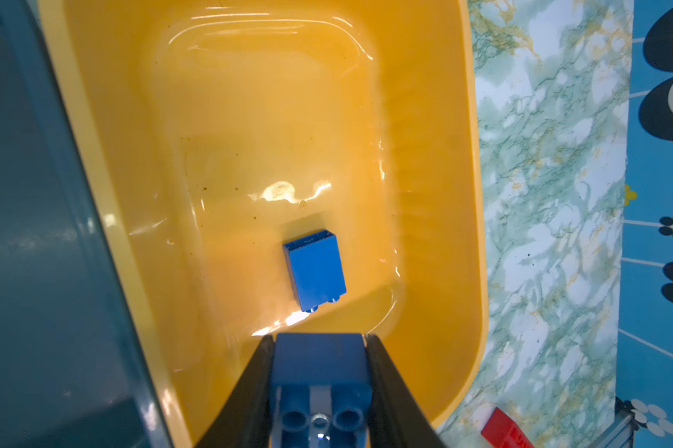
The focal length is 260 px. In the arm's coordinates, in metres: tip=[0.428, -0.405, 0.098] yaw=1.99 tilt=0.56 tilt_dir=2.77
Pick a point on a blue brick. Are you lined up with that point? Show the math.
Blue brick: pixel (319, 366)
Spot straight below the gripper: (316, 349)
Offset right in the image: about -0.007 m
Offset up in the image: about 0.007 m (measured parallel to the ground, though from here the point appears below the landing spot)
Image right, in the arm's axes = (cos(yaw), sin(yaw)) = (cos(1.99), sin(1.99)) = (-0.407, 0.913)
Image up, in the arm's axes = (-sin(yaw), cos(yaw)) = (-0.913, -0.407)
Move = offset right * image right + offset up * image up = -0.007 * (-0.407, 0.913) + 0.007 * (-0.913, -0.407) = (-0.004, -0.009) m
Goal = tip + move = (0.428, -0.405) + (-0.004, -0.009) = (0.424, -0.414) m
Length of the move = sqrt((-0.004)^2 + (-0.009)^2) = 0.010 m
Lined up (within 0.02 m)? 0.010 < 0.02, so yes
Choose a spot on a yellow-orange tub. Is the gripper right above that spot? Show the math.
Yellow-orange tub: pixel (453, 146)
Spot straight below the gripper: (316, 349)
Offset right in the image: about 0.091 m
Offset up in the image: about 0.074 m
Image right, in the arm's axes = (cos(yaw), sin(yaw)) = (cos(1.99), sin(1.99)) = (-0.407, 0.913)
Image up, in the arm's axes = (-sin(yaw), cos(yaw)) = (-0.913, -0.407)
Move = offset right * image right + offset up * image up = 0.091 * (-0.407, 0.913) + 0.074 * (-0.913, -0.407) = (-0.105, 0.053) m
Goal = tip + move = (0.428, -0.405) + (-0.105, 0.053) = (0.323, -0.352) m
Length of the move = sqrt((-0.105)^2 + 0.053^2) = 0.118 m
Lined up (within 0.02 m)? 0.118 >= 0.02, so no
